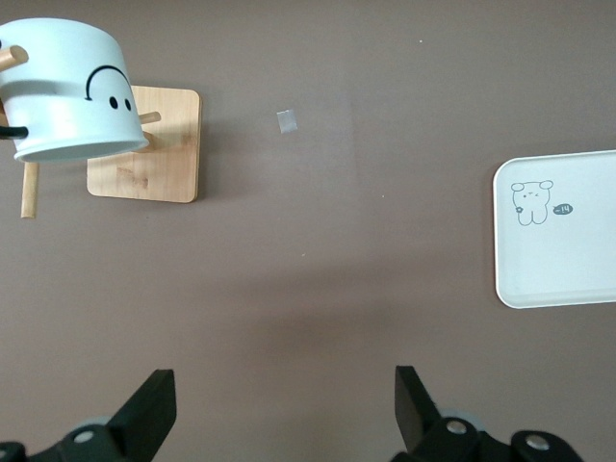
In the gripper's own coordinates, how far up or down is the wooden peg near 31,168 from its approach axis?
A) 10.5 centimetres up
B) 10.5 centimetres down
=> A
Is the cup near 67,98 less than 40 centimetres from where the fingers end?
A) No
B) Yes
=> B
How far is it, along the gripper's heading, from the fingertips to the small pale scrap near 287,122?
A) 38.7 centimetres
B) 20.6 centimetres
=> A
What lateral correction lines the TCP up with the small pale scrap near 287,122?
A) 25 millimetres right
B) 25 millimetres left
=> B
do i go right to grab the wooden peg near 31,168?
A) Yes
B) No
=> B
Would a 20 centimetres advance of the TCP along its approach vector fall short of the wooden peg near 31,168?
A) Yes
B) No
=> B
